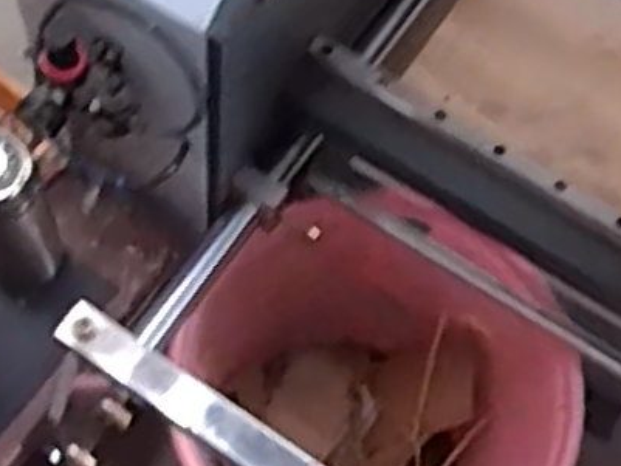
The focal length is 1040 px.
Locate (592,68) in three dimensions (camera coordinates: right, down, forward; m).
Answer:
(0.459, -0.268, 1.752)

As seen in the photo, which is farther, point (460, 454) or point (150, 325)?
point (460, 454)

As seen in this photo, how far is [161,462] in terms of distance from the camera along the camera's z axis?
1416mm

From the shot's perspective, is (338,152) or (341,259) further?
(341,259)

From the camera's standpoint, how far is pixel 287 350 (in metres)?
1.416

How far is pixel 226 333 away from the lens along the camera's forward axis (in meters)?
1.281

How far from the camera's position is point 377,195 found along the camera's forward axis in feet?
3.633

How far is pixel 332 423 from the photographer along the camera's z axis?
141.8 centimetres

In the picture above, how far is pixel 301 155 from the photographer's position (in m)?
1.065

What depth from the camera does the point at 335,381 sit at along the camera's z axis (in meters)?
1.453

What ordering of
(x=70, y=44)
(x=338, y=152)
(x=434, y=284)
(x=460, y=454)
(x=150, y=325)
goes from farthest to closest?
1. (x=434, y=284)
2. (x=460, y=454)
3. (x=338, y=152)
4. (x=150, y=325)
5. (x=70, y=44)

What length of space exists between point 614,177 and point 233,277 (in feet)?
2.247

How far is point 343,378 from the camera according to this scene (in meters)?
1.464

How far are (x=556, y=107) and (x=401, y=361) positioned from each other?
24.96 inches

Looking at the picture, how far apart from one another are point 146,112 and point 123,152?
0.050 meters

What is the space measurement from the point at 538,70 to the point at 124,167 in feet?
3.320

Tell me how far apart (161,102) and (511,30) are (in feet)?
3.267

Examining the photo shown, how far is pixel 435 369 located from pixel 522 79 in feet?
2.132

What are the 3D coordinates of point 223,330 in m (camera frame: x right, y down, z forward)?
(-0.106, 0.120, 1.267)

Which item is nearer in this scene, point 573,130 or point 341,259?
point 341,259

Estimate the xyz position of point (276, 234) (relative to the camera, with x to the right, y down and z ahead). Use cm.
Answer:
(-3.9, 0.2, 116.7)

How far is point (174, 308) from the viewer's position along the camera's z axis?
0.992 m

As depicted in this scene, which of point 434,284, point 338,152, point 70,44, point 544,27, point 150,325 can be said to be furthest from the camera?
point 544,27
